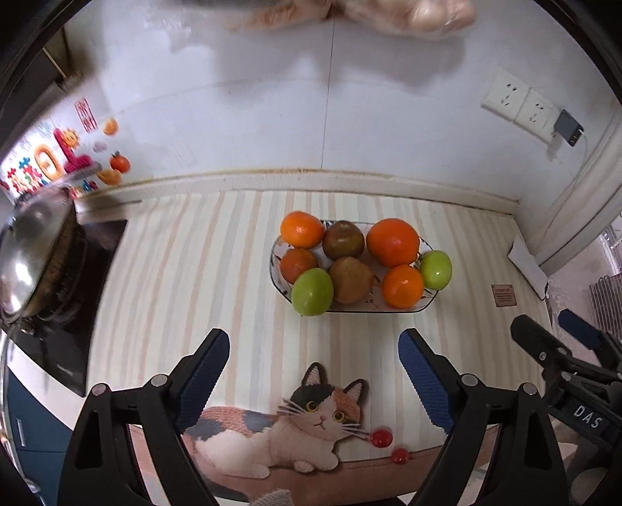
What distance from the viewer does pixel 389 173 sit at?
1.458ft

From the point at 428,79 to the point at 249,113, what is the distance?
11.51 inches

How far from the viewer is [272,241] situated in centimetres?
41.2

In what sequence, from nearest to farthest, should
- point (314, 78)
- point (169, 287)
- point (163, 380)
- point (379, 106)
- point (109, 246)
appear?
point (163, 380)
point (314, 78)
point (379, 106)
point (169, 287)
point (109, 246)

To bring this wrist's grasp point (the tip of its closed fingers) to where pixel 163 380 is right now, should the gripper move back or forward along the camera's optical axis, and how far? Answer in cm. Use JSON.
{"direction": "back", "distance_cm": 6.5}

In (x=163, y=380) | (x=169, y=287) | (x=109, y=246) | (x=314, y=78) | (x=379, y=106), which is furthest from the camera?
(x=109, y=246)

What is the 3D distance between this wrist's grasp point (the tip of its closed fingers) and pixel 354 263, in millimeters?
203

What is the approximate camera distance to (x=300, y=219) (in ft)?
1.115

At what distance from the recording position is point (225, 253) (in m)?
0.397

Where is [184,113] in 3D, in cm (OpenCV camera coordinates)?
(-21.8, -25.7, 30.4)

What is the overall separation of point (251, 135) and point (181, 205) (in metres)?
0.215

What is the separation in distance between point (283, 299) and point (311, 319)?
0.053 metres

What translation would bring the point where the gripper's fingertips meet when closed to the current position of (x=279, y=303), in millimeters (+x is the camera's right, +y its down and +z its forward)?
(-50, 24, 228)

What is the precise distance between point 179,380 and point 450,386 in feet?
0.314

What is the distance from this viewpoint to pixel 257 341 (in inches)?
12.96

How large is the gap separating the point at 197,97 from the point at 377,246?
0.376m

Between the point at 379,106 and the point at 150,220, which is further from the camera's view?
the point at 150,220

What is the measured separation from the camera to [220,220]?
1.409ft

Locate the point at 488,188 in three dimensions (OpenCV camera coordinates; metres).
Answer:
(0.429, -0.185, 0.445)

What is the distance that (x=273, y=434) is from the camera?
0.265 meters

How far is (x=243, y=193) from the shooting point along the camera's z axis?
0.465 meters

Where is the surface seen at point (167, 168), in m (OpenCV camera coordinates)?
(-0.306, -0.203, 0.408)

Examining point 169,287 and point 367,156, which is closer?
point 169,287

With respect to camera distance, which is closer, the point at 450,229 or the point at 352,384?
the point at 352,384

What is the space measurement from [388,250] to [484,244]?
297 millimetres

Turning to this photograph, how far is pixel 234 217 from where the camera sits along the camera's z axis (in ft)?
1.425

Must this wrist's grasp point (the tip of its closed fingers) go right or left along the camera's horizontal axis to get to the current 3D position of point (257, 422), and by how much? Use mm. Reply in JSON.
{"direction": "left", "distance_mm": 75}
